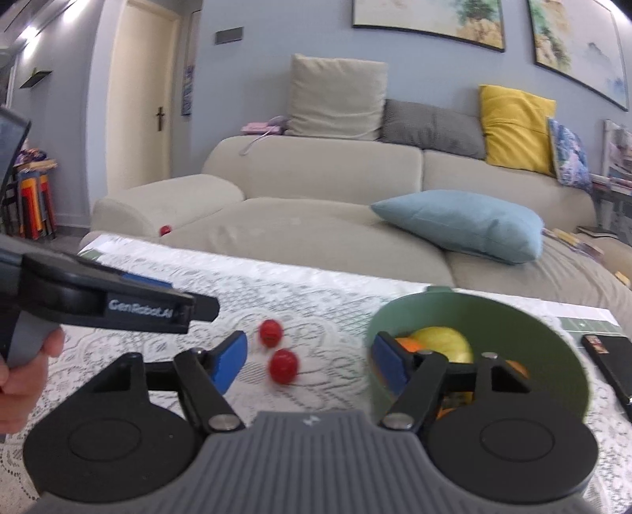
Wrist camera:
### Compare the depth of pixel (549, 212) and pixel (212, 84). Which is farther?
pixel (212, 84)

### Kindly provide the distance between pixel (212, 84) and pixel (549, 212). I need it in metres.
1.82 m

### Pixel (98, 89) and pixel (155, 99): which one is nearer to the camera?
pixel (98, 89)

### Which sits in front relative to the camera, pixel (109, 349) or pixel (86, 232)?
pixel (109, 349)

### How far is pixel (467, 331) from me, looking through this camera (metres)?
0.27 m

### How far is pixel (155, 99) located from pixel (86, 232) (metres)?
1.43 m

